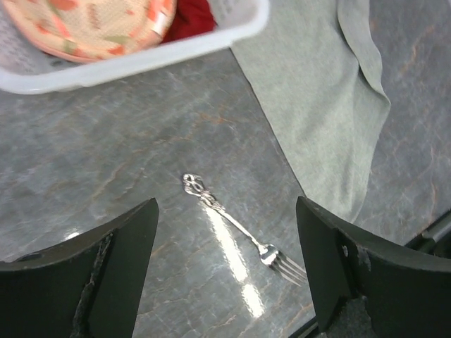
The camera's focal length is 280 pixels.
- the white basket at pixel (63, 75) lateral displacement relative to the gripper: left: 123 mm
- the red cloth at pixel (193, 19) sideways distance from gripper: left: 38 mm
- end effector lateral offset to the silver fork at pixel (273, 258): right: 59 mm
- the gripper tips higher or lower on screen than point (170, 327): higher
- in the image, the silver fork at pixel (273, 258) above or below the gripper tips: below
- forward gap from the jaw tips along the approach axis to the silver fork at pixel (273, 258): 60 mm
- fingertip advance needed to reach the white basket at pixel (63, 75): 105 mm
